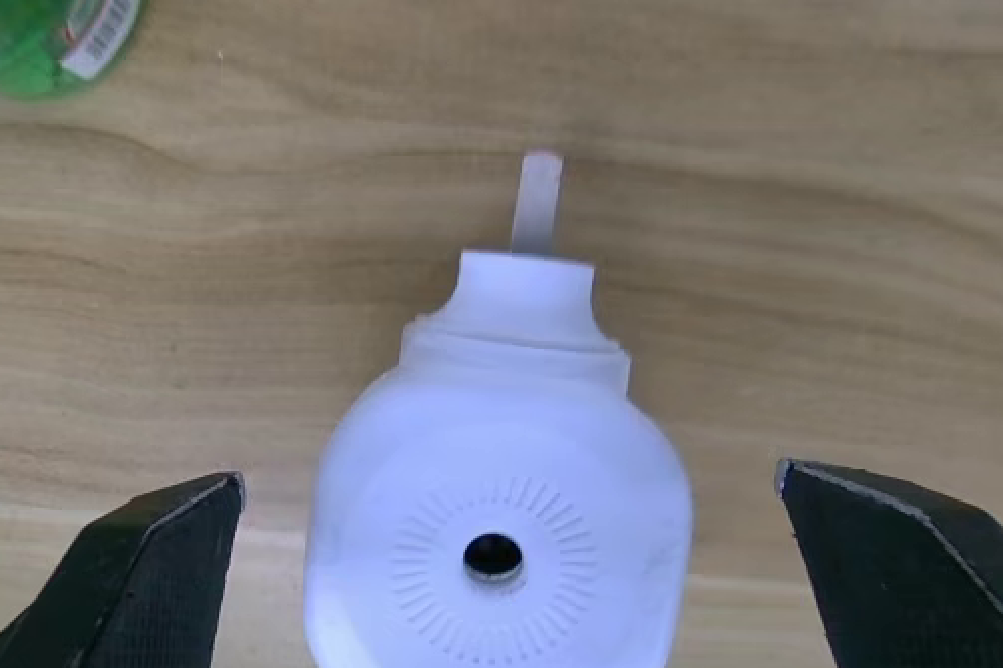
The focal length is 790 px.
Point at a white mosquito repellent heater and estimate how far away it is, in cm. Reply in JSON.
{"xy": [502, 528], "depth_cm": 9.5}
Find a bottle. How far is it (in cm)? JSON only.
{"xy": [17, 13], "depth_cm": 11.4}
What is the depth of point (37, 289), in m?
0.152
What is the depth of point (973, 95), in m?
0.145
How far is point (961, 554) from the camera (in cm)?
6.9
